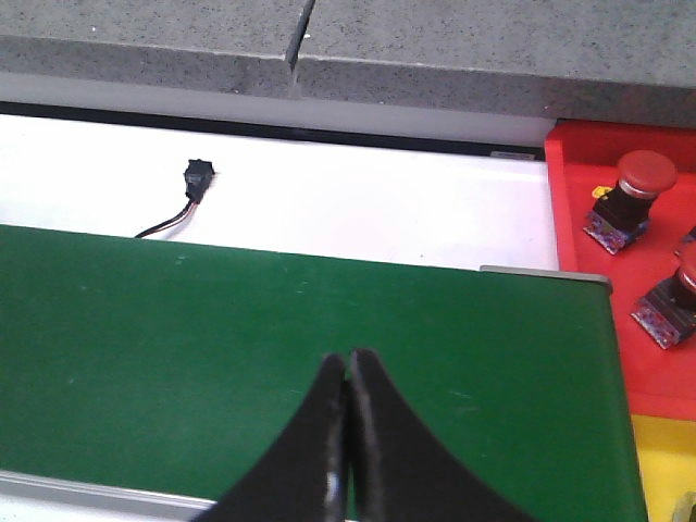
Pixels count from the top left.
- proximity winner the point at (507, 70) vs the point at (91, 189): The point at (507, 70)
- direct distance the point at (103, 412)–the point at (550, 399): 23 cm
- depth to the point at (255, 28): 44 cm
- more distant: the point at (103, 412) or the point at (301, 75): The point at (301, 75)
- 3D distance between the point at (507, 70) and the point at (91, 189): 36 cm
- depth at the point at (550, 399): 28 cm
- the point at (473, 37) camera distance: 43 cm
